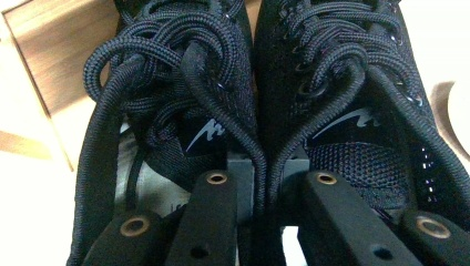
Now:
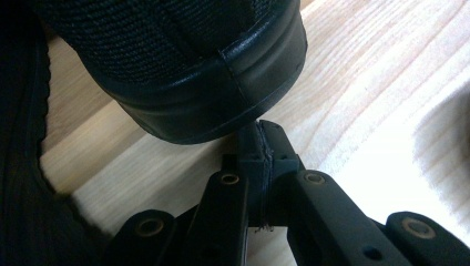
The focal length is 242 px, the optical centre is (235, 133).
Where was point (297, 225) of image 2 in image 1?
on the gripper
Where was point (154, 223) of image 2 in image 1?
on the gripper
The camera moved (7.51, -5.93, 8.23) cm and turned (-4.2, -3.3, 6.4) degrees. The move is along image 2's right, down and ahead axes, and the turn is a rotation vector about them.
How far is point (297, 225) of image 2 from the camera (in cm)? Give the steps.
In image 1: it moves with the camera, so can't triangulate
Depth by eye ~ 7.2 cm
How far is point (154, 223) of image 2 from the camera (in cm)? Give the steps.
In image 1: it moves with the camera, so can't triangulate
Depth by eye ~ 5.9 cm
